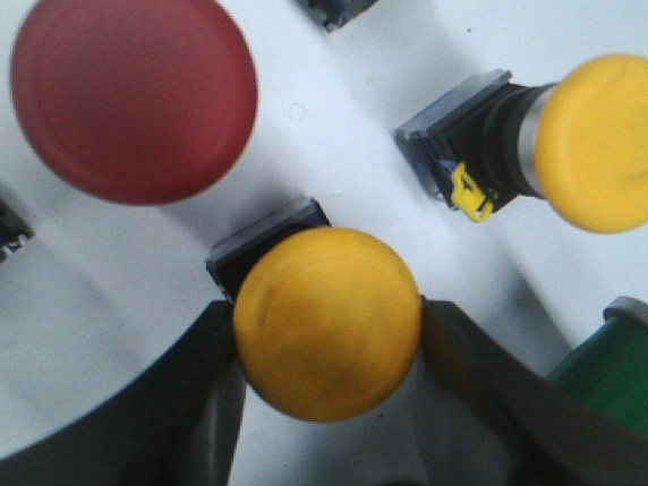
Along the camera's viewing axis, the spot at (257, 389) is 4.4 inches out.
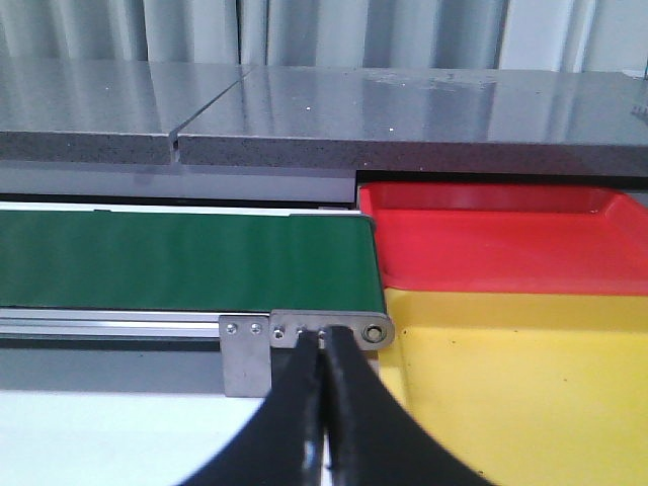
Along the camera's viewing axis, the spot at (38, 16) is 48.7 inches out.
